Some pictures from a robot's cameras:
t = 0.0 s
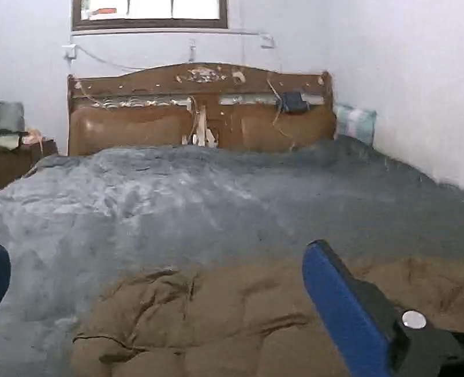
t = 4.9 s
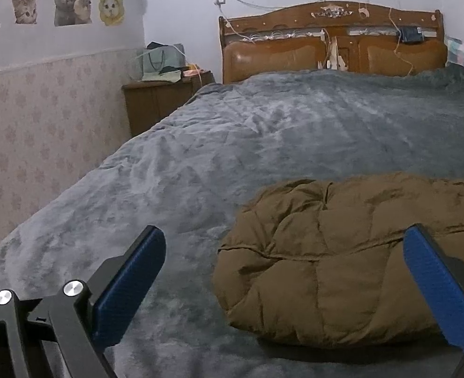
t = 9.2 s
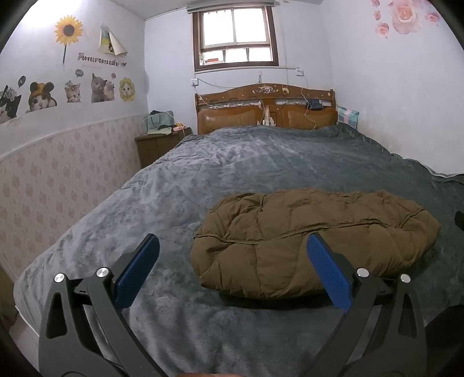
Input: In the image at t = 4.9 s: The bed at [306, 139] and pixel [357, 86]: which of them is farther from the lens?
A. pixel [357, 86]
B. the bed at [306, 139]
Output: A. pixel [357, 86]
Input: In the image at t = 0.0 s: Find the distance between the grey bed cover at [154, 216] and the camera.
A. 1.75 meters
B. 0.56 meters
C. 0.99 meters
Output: C. 0.99 meters
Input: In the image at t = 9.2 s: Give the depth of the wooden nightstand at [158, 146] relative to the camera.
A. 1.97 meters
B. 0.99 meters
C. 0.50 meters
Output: A. 1.97 meters
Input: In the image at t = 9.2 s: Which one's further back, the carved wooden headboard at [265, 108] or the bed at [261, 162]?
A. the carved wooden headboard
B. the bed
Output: A. the carved wooden headboard
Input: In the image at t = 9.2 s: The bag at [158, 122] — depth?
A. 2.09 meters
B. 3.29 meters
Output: A. 2.09 meters
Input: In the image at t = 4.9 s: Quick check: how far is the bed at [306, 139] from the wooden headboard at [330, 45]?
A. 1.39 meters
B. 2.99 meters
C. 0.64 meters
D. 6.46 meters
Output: A. 1.39 meters
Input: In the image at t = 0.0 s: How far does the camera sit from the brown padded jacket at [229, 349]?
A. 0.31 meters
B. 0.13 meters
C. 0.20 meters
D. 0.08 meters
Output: A. 0.31 meters
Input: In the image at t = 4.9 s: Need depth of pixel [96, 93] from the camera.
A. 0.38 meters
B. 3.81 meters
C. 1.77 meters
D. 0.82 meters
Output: C. 1.77 meters
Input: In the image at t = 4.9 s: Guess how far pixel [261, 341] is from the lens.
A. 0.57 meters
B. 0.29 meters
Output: B. 0.29 meters
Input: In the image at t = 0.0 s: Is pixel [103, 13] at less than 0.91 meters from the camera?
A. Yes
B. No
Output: B. No
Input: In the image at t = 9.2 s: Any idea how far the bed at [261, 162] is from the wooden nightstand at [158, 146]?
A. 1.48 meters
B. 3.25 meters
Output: A. 1.48 meters
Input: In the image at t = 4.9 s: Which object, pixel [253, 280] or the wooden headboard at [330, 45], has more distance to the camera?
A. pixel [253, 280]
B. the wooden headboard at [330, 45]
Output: B. the wooden headboard at [330, 45]
